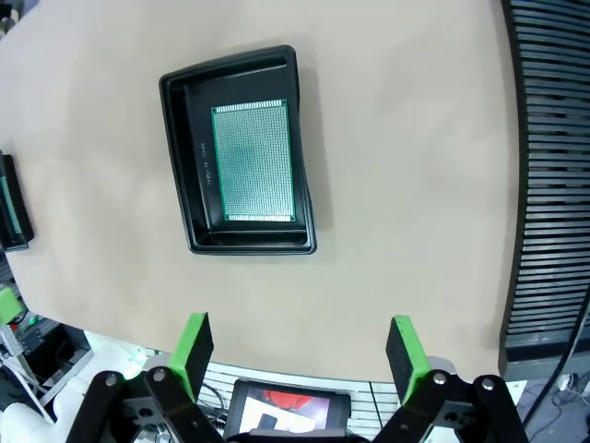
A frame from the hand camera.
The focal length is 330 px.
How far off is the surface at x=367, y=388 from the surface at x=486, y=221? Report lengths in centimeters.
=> 42.1 cm
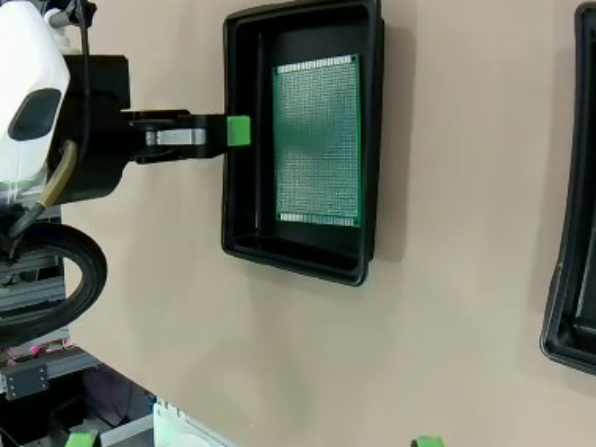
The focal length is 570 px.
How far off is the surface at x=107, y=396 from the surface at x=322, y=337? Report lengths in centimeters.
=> 235.2 cm
